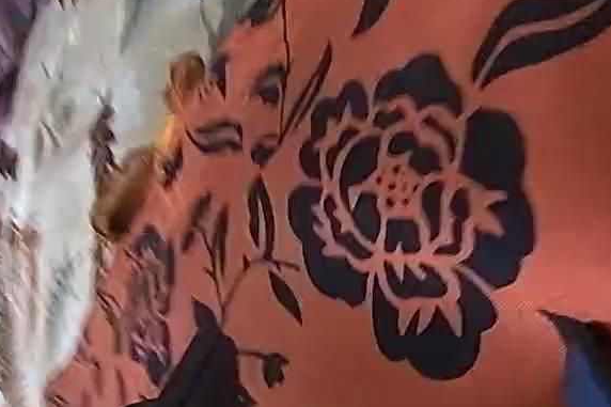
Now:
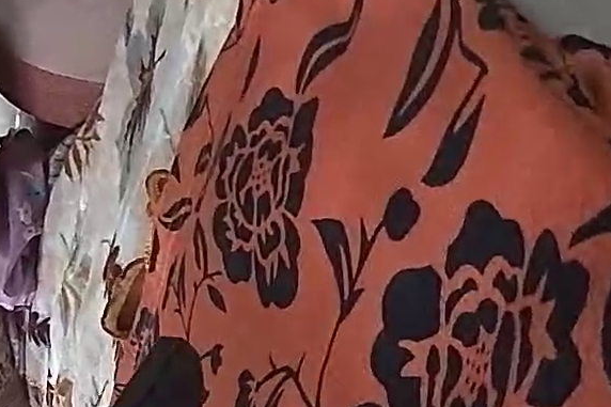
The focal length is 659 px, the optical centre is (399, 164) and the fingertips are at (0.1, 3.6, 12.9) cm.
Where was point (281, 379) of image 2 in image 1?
out of view
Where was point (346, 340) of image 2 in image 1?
out of view
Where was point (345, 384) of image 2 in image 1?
out of view
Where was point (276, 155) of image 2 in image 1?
[431, 170]
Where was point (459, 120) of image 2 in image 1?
out of view
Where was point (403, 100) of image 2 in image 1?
out of view
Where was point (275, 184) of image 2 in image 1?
[433, 218]
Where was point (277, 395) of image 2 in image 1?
out of view
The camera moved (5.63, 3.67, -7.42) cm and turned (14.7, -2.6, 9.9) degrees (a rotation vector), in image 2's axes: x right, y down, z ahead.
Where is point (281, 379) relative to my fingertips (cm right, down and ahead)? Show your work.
Same point in image 1: out of view, so can't triangulate
Depth: about 18.6 cm
Right of the camera: about -3.5 cm
Down from the camera: about 6.4 cm
Offset = (right, down, depth) - fingertips = (-3.5, 6.4, 18.6) - (0.1, 3.6, 12.9) = (-3.6, 2.8, 5.7) cm
If I closed now, would that point be between the fingertips? no
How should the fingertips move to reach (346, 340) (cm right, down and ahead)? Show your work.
Same point in image 1: out of view, so can't triangulate
Depth: about 15.8 cm
Right of the camera = (x - centre x) * depth / focal length = (346 - 399) * 15.8 / 659 = -1.3 cm
Down from the camera = (y - centre y) * depth / focal length = (340 - 164) * 15.8 / 659 = 4.2 cm
Offset = (right, down, depth) - fingertips = (-1.3, 4.2, 15.8) - (0.1, 3.6, 12.9) = (-1.4, 0.6, 2.9) cm
If I closed now, would that point be between the fingertips? no
